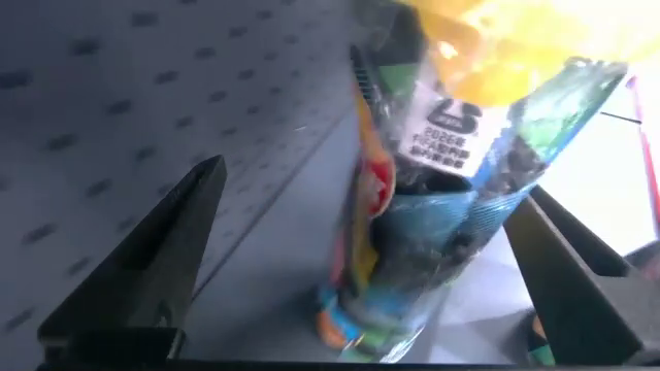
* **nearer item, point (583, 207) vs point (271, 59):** point (271, 59)
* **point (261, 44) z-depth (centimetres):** 20.5
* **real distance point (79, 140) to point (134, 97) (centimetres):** 2.7
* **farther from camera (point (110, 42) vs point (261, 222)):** point (261, 222)
